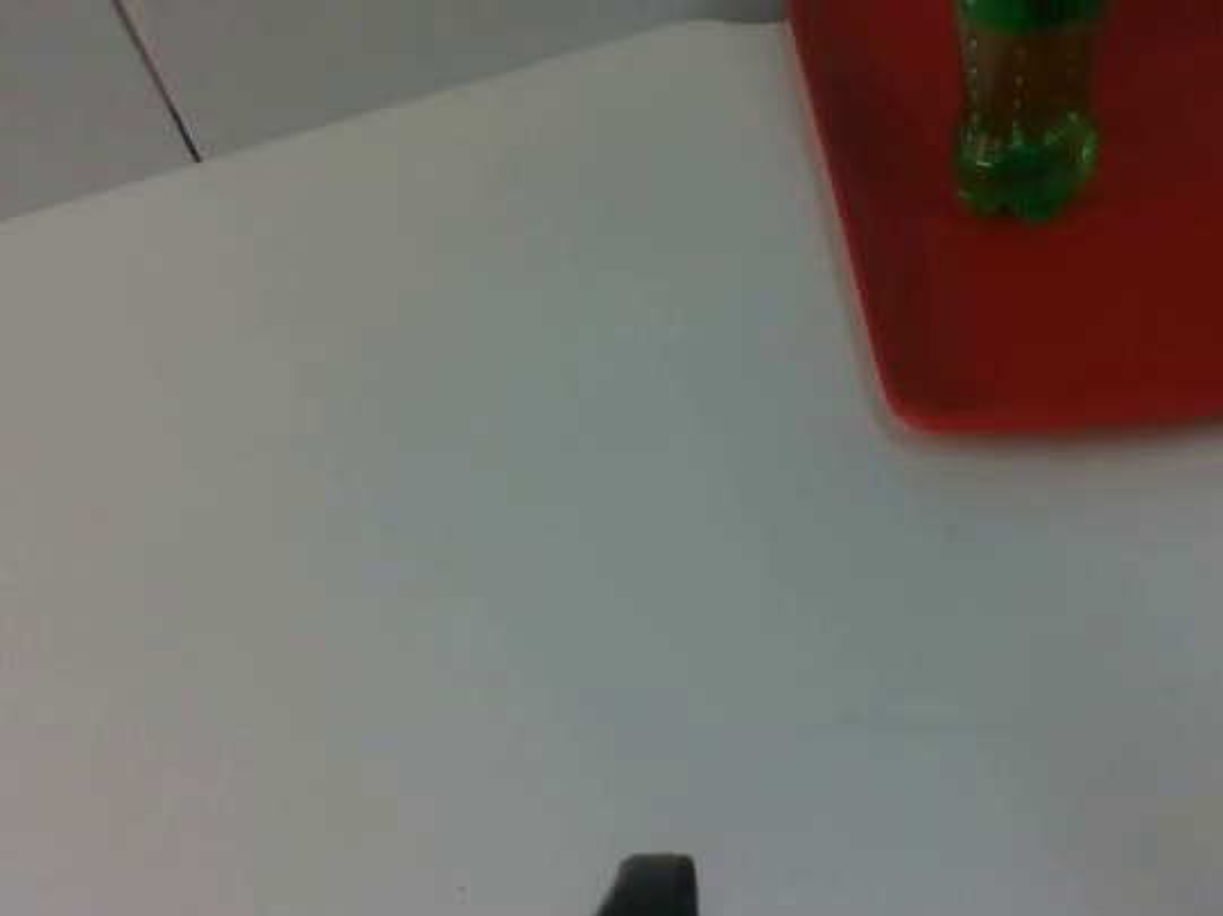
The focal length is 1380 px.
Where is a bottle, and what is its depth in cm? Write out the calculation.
Position in the image: (1027, 50)
Edge pixels: (964, 110), (1090, 110)
Size in the image = 1090 − 964 = 126 px
Physical size ≈ 5.2 cm
Distance from the camera = focal length × physical size / size in the image = 1380 × 5.2 / 126 = 57.0 cm
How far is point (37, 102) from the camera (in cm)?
67.2
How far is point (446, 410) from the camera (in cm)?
58.8
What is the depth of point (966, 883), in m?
0.427
